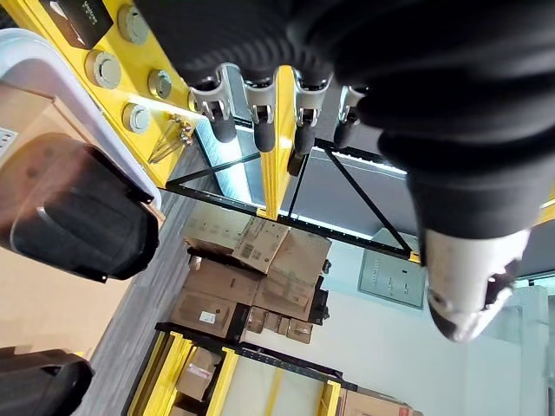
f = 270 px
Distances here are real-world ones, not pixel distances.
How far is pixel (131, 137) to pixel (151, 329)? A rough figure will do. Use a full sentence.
Pixel (131, 137) and pixel (151, 329) are 144 centimeters apart.
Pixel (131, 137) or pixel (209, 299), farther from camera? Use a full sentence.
Comparing how far pixel (131, 137) and pixel (209, 299) are from the camera, the farther is pixel (209, 299).
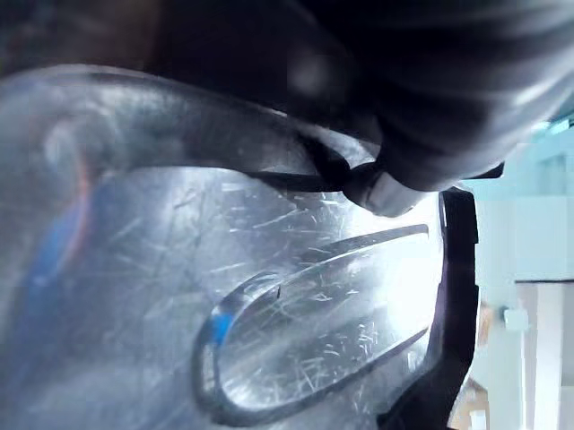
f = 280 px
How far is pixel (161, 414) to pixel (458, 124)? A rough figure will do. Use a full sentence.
Pixel (161, 414) and pixel (458, 124) are 11 centimeters apart.
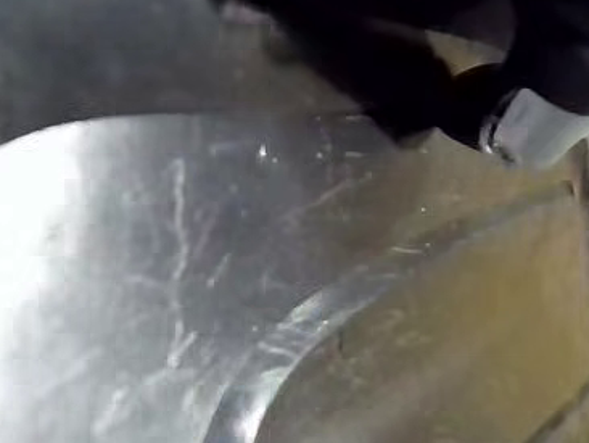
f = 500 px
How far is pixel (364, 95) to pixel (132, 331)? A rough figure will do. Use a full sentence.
Pixel (364, 95) and pixel (132, 331) are 6 centimeters apart.
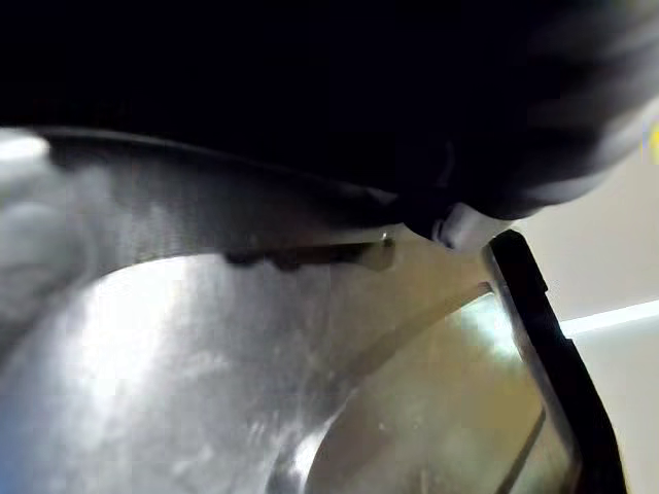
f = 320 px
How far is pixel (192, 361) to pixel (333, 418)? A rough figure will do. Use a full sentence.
Pixel (192, 361) and pixel (333, 418) are 4 centimeters apart.
